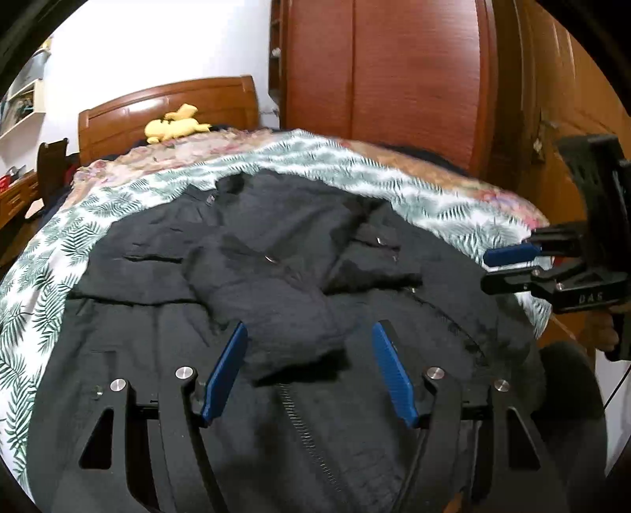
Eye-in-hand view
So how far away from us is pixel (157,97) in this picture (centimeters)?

114.1 centimeters

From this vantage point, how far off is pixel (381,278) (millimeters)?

238 millimeters

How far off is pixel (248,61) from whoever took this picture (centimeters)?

136.3 centimeters

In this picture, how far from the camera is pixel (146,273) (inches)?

10.1 inches

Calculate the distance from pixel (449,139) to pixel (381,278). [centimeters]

74.3 centimeters

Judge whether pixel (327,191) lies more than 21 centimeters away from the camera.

Yep

